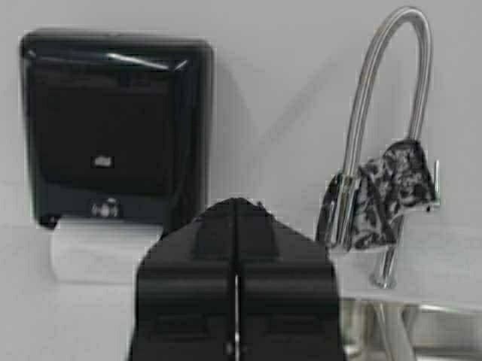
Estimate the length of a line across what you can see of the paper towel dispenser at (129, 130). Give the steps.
Real span ≈ 29.6 cm
Opposite edges: (26, 127), (207, 133)
Apparent span = √((207 − 26)² + (133 − 127)²) = 181 px
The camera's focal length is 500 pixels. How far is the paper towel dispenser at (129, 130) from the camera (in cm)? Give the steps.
Depth = focal length × real span / apparent span = 500 × 29.6 / 181 = 81.8 cm
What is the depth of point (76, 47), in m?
0.766
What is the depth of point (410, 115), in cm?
90.4
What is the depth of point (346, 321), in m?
0.913
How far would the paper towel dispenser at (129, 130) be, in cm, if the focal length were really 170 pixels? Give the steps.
Depth = focal length × real span / apparent span = 170 × 29.6 / 181 = 27.8 cm
